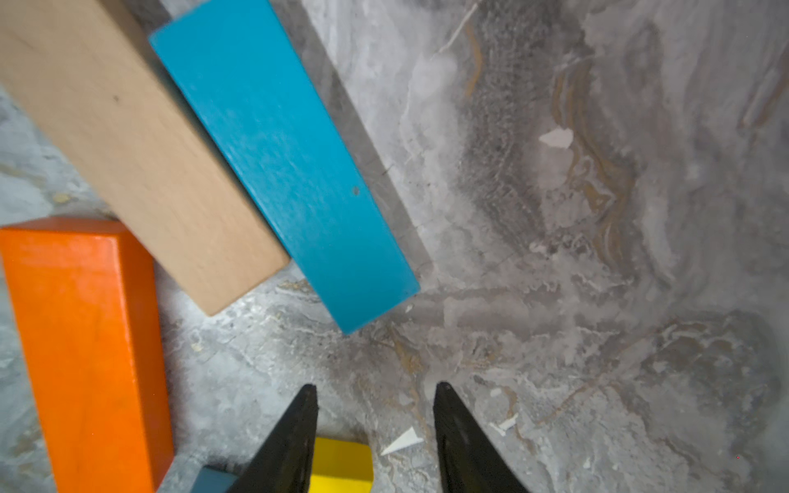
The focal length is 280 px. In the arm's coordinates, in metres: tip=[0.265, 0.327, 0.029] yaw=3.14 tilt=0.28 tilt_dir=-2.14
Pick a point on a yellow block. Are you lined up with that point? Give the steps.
Yellow block: at (341, 459)
Where the gripper would land: (374, 369)
Error right in the picture ≈ -0.014 m
Error up in the picture ≈ -0.032 m
Picture right, in the arm's axes = (cos(yaw), sin(yaw)) = (cos(3.14), sin(3.14)) = (-1.000, 0.002)
Picture up, in the arm's axes = (-sin(yaw), cos(yaw)) = (-0.002, -1.000)
Move = error right * picture right + error up * picture up = -0.014 * (-1.000, 0.002) + (-0.032) * (-0.002, -1.000) = (0.014, 0.032) m
New position = tip + move = (0.265, 0.327) + (0.014, 0.032) = (0.279, 0.359) m
Distance to move = sqrt(0.014^2 + 0.032^2) = 0.035 m
Lined up (within 0.02 m)? 0.035 >= 0.02, so no
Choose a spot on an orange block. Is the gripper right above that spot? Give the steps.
Orange block: at (78, 264)
Where the gripper would land: (374, 369)
Error right in the picture ≈ -0.081 m
Error up in the picture ≈ 0.049 m
Picture right, in the arm's axes = (cos(yaw), sin(yaw)) = (cos(3.14), sin(3.14)) = (-1.000, 0.002)
Picture up, in the arm's axes = (-sin(yaw), cos(yaw)) = (-0.002, -1.000)
Move = error right * picture right + error up * picture up = -0.081 * (-1.000, 0.002) + 0.049 * (-0.002, -1.000) = (0.081, -0.049) m
New position = tip + move = (0.265, 0.327) + (0.081, -0.049) = (0.346, 0.278) m
Distance to move = sqrt(0.081^2 + (-0.049)^2) = 0.095 m
Lined up (within 0.02 m)? 0.095 >= 0.02, so no
